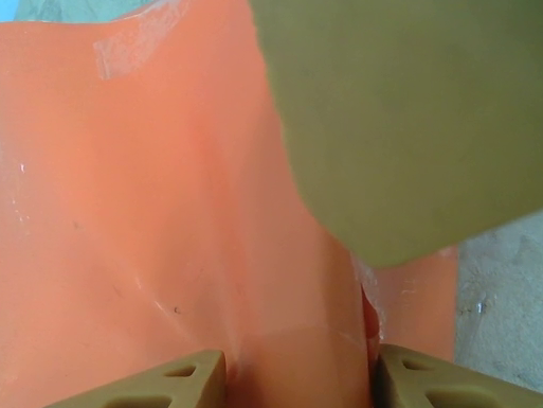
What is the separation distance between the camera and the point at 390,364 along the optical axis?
0.258ft

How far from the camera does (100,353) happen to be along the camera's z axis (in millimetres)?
119

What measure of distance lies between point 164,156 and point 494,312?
0.361ft

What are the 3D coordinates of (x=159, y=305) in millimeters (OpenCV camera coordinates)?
(-29, 26, 107)

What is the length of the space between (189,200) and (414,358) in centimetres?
6.5

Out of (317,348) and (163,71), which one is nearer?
(317,348)

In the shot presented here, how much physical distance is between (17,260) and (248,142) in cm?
10.6

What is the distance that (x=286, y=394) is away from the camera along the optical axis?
0.08 m

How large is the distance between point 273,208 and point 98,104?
84 mm

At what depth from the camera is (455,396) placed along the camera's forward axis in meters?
0.07

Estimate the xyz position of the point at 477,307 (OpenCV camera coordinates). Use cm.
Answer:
(6.6, 3.3, 12.7)

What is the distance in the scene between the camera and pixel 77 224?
0.437 feet

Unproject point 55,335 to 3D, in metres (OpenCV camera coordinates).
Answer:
(-0.068, 0.041, 0.132)

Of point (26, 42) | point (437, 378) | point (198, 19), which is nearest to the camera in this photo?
point (437, 378)

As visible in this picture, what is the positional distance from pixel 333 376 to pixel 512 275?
3.19 inches

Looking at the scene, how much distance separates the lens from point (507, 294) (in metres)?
0.12

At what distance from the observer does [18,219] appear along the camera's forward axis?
15.0 cm

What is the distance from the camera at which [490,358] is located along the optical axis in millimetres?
122

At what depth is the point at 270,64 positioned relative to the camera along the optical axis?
9.4 centimetres

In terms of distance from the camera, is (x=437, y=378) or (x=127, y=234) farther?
(x=127, y=234)

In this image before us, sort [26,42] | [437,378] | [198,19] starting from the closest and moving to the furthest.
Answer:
[437,378] < [198,19] < [26,42]

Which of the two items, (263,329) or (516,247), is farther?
(516,247)

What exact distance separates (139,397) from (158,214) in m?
0.05
